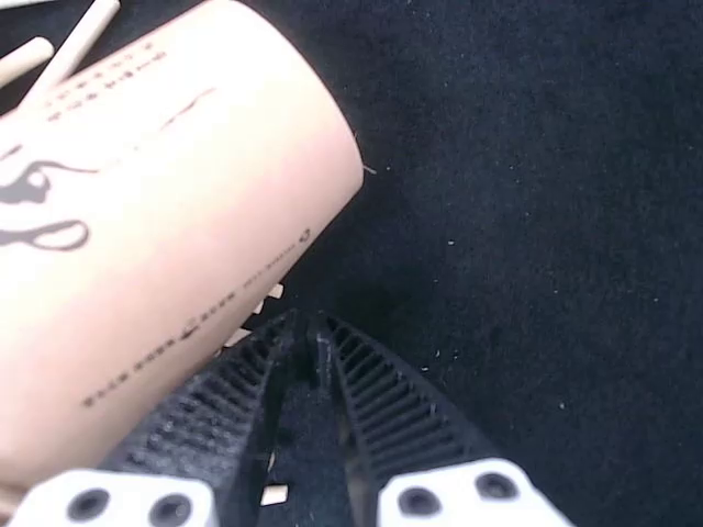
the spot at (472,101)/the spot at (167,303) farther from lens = the spot at (472,101)
